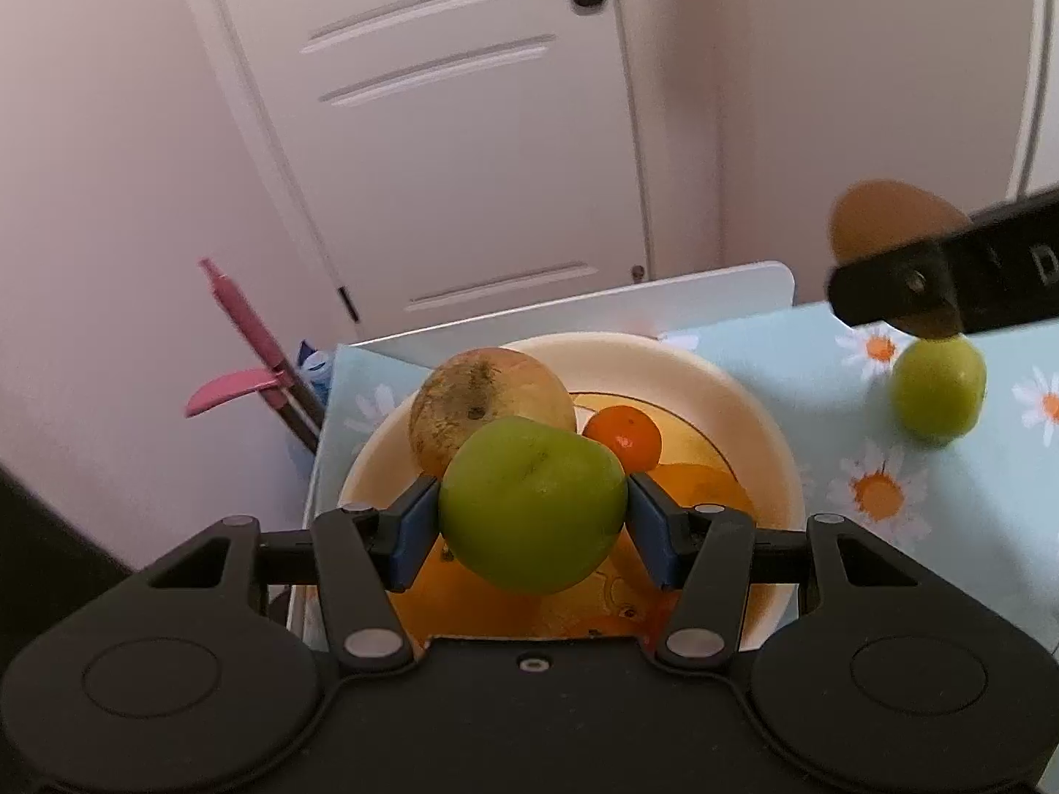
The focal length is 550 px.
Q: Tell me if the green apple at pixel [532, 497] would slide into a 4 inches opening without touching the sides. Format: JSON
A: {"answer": true}
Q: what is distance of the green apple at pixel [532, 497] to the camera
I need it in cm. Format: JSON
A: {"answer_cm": 12.4}
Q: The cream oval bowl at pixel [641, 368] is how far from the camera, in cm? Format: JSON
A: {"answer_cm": 27.2}
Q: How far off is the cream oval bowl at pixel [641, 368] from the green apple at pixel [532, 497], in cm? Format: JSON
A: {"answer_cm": 16.0}
